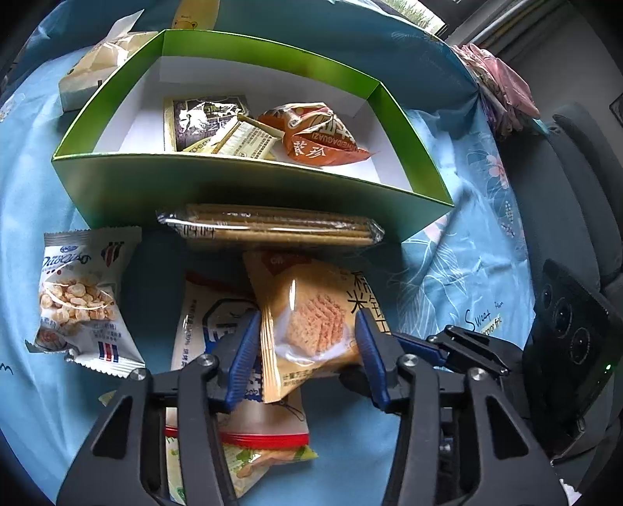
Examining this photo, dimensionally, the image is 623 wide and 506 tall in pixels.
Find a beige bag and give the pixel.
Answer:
(97,74)

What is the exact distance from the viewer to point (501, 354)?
124 millimetres

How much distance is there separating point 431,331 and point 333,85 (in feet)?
0.968

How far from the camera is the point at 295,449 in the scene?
93mm

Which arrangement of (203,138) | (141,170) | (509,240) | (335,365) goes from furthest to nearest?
(509,240) > (203,138) > (335,365) > (141,170)

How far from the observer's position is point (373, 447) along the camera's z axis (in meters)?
0.128

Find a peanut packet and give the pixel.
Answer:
[81, 296]

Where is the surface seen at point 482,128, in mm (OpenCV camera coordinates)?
(486, -363, 484)

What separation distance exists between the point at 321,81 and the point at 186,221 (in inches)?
9.76

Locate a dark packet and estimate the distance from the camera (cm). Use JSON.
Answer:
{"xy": [203, 121], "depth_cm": 17.3}

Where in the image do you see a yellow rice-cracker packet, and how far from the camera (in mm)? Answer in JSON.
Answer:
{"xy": [312, 323], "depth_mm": 111}

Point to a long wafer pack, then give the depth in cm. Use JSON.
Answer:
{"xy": [273, 228], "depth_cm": 11.0}

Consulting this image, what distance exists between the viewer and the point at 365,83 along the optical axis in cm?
23.8

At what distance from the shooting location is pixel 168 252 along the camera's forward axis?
0.130 meters

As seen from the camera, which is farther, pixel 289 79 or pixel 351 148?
pixel 289 79

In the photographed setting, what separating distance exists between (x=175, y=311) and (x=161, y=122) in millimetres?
170

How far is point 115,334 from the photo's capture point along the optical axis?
7.8 cm

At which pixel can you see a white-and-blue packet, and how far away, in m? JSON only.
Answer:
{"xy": [218, 323], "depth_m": 0.113}

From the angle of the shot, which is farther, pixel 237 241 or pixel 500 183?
pixel 500 183

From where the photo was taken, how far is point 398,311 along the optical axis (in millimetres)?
187

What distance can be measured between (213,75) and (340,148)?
0.581 feet

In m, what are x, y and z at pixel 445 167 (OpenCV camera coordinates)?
(0.240, -0.157, 0.365)

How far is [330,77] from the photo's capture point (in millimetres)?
227
